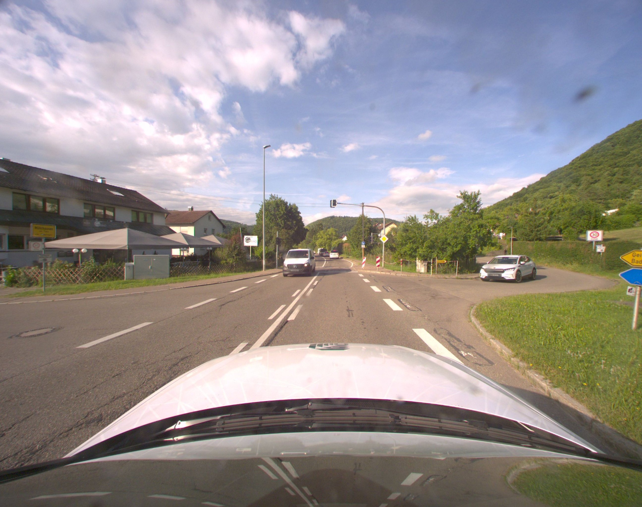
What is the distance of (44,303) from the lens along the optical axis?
31.5ft

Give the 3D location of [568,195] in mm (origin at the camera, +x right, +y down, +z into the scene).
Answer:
(47033, -10858, 46582)

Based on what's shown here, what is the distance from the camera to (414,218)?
1946 cm

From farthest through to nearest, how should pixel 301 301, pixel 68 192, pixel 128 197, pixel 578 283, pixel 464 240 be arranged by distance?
pixel 128 197
pixel 68 192
pixel 464 240
pixel 578 283
pixel 301 301

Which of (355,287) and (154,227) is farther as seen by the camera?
(154,227)

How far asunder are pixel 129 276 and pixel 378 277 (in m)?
15.3

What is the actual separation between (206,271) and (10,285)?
35.9 feet

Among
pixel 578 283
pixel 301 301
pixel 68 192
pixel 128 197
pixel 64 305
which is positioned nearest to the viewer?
pixel 301 301

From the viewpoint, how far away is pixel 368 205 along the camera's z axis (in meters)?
22.5

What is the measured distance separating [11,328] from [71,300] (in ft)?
16.4

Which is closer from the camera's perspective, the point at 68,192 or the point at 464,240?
the point at 464,240

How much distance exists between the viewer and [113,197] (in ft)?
90.7

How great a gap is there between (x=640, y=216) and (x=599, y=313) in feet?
218

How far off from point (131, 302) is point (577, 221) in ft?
151

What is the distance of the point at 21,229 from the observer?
19.7 metres

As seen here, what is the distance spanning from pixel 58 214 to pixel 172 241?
11513 mm

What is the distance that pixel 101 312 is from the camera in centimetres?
710

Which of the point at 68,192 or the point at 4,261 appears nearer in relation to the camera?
the point at 4,261

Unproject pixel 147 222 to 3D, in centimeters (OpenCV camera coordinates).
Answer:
(-2274, -369, 3076)

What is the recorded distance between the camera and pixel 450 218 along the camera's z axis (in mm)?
19580

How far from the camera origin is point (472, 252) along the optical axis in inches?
810

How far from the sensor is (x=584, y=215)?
29514 millimetres

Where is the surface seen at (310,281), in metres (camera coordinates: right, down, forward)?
(-0.79, 1.57, 13.06)
